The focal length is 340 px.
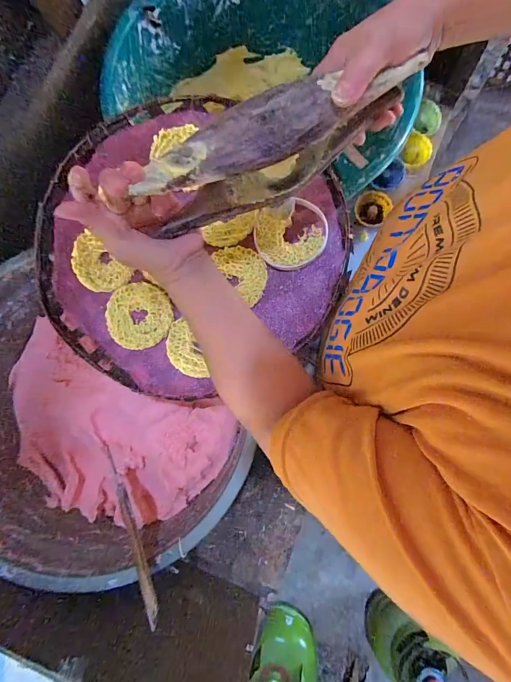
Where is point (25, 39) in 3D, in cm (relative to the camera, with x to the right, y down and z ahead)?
(-34.2, -45.7, 54.4)

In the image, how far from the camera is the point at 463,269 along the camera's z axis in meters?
0.203

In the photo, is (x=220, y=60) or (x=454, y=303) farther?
(x=220, y=60)

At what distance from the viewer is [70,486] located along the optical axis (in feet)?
1.752

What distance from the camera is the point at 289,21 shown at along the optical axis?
1.835 feet

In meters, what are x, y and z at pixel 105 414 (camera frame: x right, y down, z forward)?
(-0.215, 0.107, 0.518)

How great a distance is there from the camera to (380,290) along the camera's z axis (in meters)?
0.261

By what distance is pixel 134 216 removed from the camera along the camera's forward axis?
0.318 metres

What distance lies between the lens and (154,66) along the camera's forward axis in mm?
568

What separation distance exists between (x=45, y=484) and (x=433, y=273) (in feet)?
1.908

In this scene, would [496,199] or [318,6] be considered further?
[318,6]

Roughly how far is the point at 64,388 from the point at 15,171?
0.399 meters

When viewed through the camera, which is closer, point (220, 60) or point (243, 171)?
point (243, 171)

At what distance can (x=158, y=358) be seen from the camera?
1.392 ft

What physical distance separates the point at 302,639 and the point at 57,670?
3.394ft

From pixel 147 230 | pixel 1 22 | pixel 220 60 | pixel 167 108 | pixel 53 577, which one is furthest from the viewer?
pixel 220 60

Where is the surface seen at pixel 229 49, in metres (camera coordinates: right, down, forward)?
(-0.039, -0.516, 0.601)

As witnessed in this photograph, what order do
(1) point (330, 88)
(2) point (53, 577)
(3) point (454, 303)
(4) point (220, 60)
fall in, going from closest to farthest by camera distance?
(3) point (454, 303), (1) point (330, 88), (2) point (53, 577), (4) point (220, 60)

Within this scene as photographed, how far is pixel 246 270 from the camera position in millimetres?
409

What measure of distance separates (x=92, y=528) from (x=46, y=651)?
0.157m

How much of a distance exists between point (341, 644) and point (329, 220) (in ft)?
4.838

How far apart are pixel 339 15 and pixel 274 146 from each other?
0.471 meters

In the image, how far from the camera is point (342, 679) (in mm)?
1151
